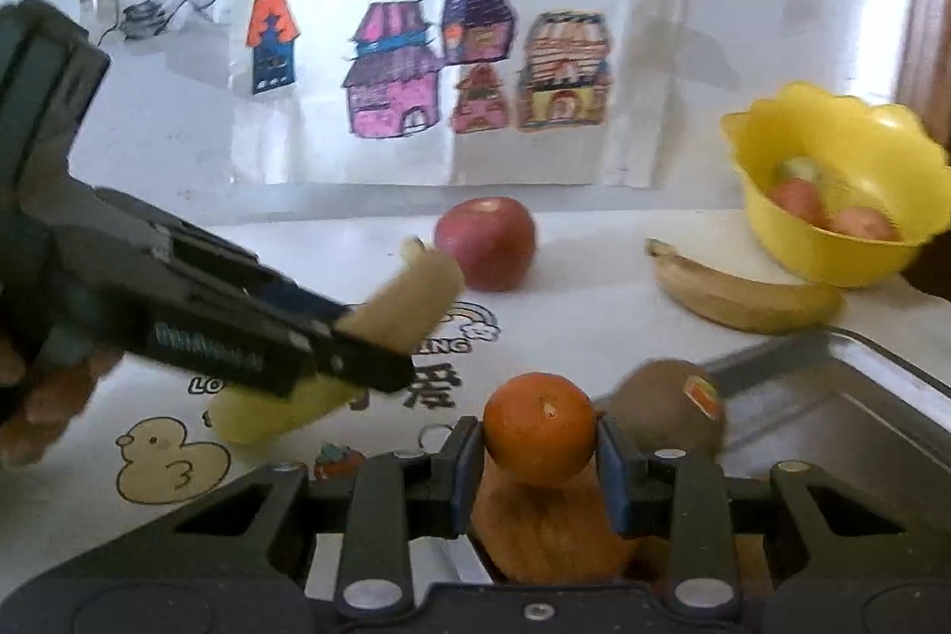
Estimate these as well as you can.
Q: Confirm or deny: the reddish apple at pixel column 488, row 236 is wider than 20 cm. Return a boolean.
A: false
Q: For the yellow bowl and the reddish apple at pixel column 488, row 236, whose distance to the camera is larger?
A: I think the yellow bowl.
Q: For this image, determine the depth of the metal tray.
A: The camera is 30.9 cm from the metal tray.
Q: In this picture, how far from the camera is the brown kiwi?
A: It's 23.5 cm away.
